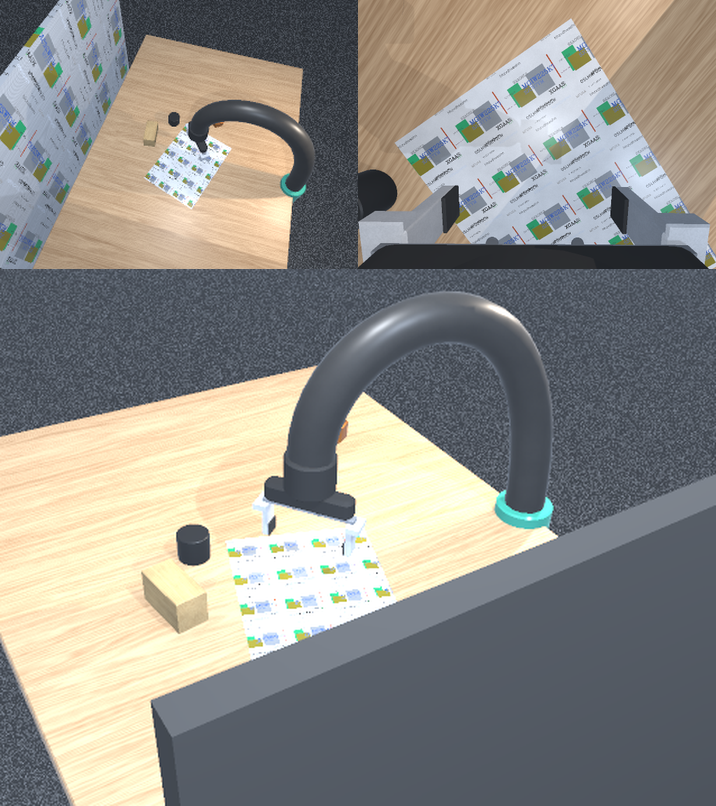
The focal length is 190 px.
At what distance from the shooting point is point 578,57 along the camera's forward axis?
182mm

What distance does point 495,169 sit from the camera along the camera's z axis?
196mm

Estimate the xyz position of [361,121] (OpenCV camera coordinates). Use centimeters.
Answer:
(-17.5, -1.3, 19.2)

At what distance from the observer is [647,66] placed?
0.601 feet

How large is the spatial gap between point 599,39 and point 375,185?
0.813 feet

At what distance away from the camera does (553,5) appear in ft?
0.583

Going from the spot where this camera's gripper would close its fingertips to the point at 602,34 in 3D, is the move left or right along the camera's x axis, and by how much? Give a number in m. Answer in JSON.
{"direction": "right", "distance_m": 0.062}

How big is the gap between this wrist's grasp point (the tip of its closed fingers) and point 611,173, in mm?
98

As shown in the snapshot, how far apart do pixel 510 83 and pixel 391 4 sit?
0.130 metres

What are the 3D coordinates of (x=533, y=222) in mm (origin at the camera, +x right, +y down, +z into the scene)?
(-3, 92, 202)

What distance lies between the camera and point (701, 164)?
0.194 meters

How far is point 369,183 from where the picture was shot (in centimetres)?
17.4

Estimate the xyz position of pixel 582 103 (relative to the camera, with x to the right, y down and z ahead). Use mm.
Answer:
(45, -30, 187)

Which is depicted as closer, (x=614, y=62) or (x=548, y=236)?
(x=614, y=62)

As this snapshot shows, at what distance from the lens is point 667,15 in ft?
0.583

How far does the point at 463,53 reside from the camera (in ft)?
0.601

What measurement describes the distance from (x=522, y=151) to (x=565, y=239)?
0.105 m

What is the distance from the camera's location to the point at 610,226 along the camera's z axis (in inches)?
7.96

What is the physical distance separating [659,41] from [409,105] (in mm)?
246

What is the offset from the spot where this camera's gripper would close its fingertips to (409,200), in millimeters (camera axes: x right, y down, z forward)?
(-131, 23, 67)

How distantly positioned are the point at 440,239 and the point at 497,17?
23.1cm

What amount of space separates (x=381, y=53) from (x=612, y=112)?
22.9 cm

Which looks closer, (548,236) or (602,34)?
(602,34)

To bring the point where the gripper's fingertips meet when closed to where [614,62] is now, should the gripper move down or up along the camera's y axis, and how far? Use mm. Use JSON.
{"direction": "up", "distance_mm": 115}
